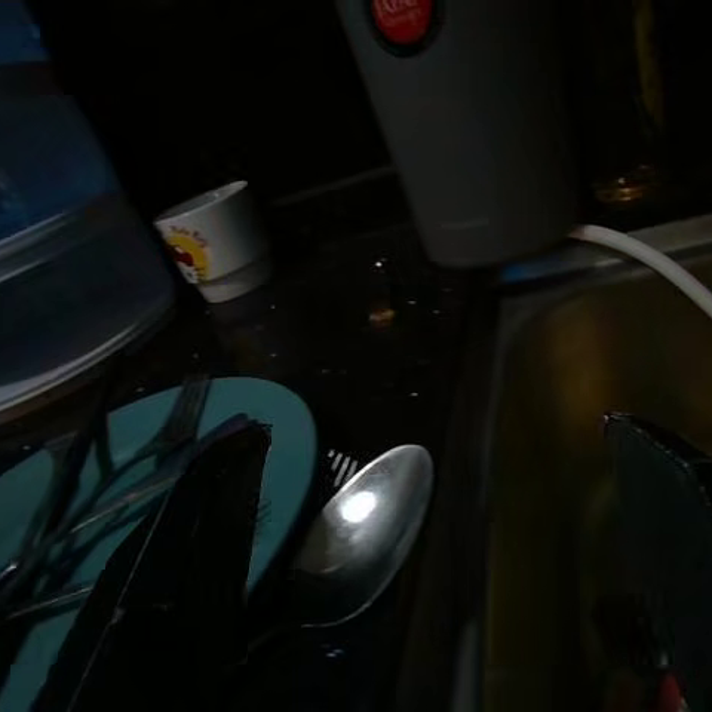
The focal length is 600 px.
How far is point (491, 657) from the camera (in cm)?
20.2
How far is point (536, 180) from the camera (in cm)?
36.2
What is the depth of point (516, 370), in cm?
36.0
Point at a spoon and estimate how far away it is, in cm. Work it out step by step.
Location: (361, 525)
Endpoints: (313, 623), (414, 446)
Span in pixels = sqrt((414 - 313)^2 + (623 - 446)^2) = 204 px
Actual span: about 6.3 cm
Depth = focal length * actual span / span in pixels = 600 * 6.3 / 204 = 18.5 cm
